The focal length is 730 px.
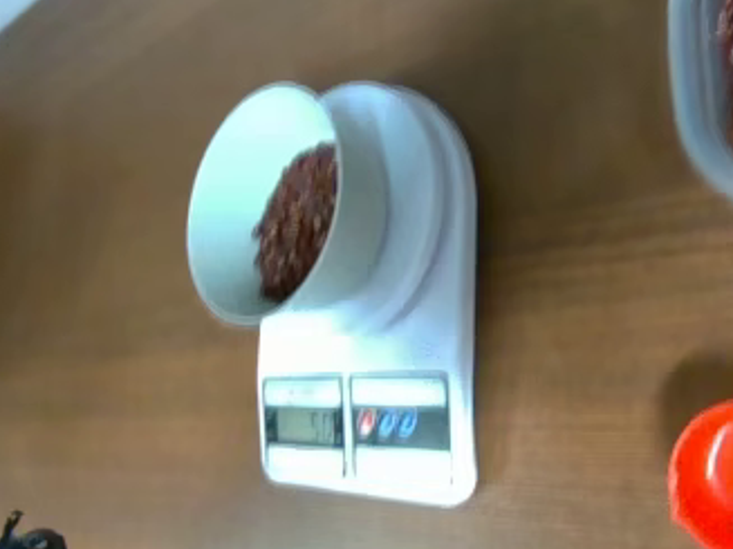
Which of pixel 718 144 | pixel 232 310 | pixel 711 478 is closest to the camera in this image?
pixel 718 144

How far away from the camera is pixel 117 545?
0.576m

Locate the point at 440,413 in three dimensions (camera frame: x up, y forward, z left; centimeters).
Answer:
(-6.9, 35.5, -3.7)

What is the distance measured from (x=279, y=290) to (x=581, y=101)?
7.24 inches

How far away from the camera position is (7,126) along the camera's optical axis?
0.880 meters

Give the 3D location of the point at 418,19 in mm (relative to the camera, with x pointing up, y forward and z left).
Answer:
(152, 440, -32)

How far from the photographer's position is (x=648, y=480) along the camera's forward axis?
0.295 metres

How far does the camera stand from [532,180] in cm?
36.3

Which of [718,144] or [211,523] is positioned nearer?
[718,144]

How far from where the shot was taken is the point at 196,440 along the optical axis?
52.7cm

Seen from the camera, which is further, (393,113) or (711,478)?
(393,113)

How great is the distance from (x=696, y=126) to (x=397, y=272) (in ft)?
0.550

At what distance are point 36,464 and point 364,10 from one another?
0.511m

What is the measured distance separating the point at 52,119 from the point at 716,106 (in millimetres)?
718

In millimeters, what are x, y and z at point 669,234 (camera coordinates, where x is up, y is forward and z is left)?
(18, 308, -133)

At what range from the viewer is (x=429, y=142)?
1.204 ft

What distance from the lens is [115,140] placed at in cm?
68.7

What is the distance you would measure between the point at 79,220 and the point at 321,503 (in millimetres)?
416

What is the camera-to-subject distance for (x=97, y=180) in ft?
2.296

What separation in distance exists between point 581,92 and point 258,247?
19.6cm

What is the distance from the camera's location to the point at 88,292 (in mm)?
675

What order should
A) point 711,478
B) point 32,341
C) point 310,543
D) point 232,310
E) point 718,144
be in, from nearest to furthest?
point 718,144 < point 711,478 < point 232,310 < point 310,543 < point 32,341
